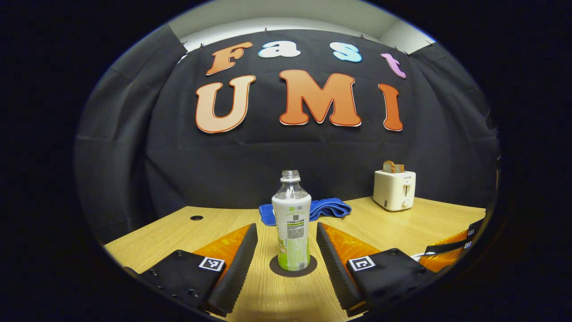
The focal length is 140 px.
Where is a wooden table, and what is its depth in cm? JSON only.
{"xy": [393, 223], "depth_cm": 31.2}
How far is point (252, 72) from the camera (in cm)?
54.0
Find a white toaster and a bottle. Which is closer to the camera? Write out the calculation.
White toaster: at (394, 190), depth ≈ 39.8 cm
Bottle: at (291, 221), depth ≈ 16.7 cm
Compare the depths: 16.7 < 39.8
Closer: bottle
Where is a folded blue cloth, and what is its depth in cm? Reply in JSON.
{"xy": [328, 208], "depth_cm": 45.3}
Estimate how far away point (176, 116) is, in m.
0.534
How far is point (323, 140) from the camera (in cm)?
53.1
